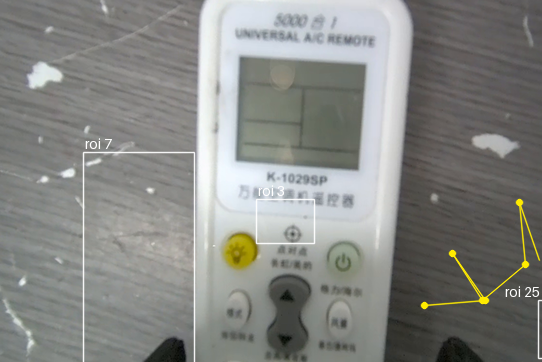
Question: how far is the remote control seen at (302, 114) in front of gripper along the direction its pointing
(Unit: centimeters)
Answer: I'd say 1.2 centimeters.

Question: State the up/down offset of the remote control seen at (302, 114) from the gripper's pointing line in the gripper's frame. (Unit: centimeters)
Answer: It's 6.4 centimeters up.

